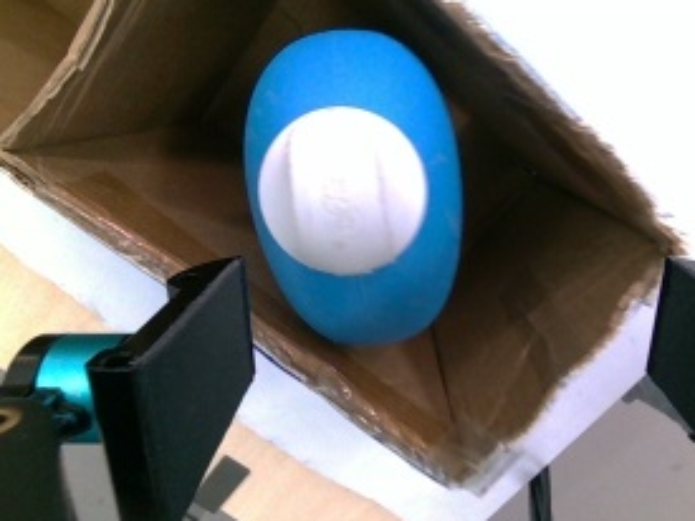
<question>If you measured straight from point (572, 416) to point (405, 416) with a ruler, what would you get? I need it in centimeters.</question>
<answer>I get 21.8cm.</answer>
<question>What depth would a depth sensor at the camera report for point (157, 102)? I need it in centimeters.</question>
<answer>I'd say 20.7cm.</answer>
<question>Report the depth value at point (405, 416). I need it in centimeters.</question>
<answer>It's 16.2cm away.</answer>
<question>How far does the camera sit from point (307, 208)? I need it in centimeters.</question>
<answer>Its depth is about 10.4cm.</answer>
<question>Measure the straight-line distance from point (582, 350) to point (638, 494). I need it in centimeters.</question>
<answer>approx 110.3cm</answer>
